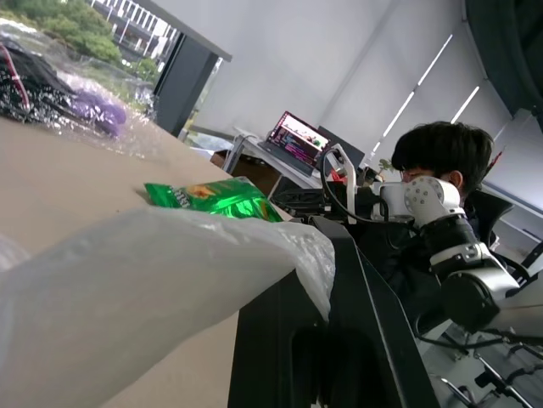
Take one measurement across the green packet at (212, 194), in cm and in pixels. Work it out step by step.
True size ≈ 16.2 cm
Edge pixels: (146, 187), (266, 200)
Size in pixels = √((266 − 146)² + (200 − 187)²) = 121 px
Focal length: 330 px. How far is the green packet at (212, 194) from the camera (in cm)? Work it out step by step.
Distance from the camera = focal length × true size ÷ size in pixels = 330 × 16.2 ÷ 121 = 44.2 cm
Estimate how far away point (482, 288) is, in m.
0.348
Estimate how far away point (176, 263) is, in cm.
8.5
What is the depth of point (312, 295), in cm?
6.1
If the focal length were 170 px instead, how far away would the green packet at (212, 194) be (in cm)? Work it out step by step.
Distance from the camera = focal length × true size ÷ size in pixels = 170 × 16.2 ÷ 121 = 22.8 cm
